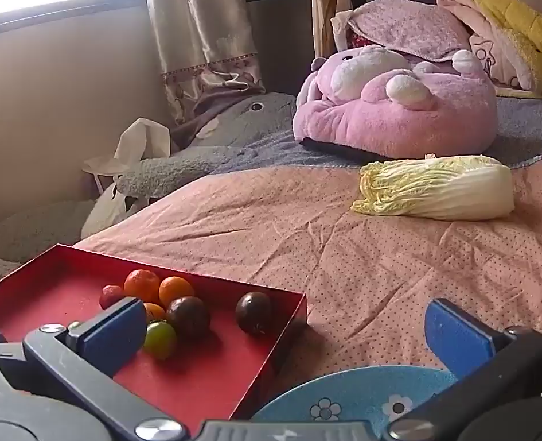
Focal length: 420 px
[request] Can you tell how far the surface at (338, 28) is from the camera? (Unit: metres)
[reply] Depth: 1.268 metres.
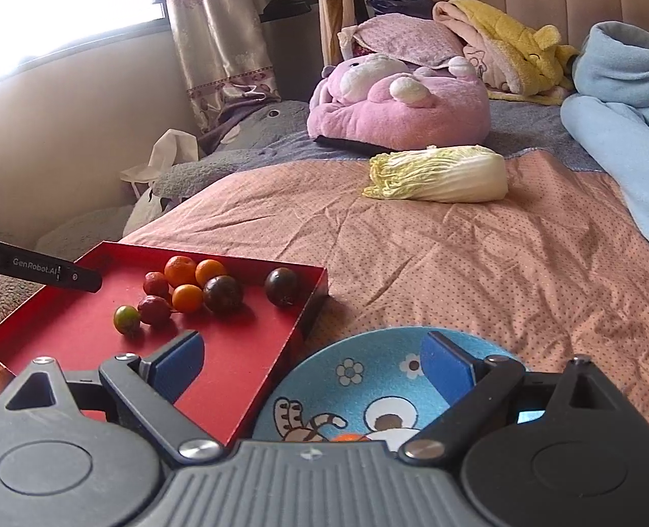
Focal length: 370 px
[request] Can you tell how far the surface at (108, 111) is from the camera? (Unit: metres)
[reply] Depth: 1.226 metres.
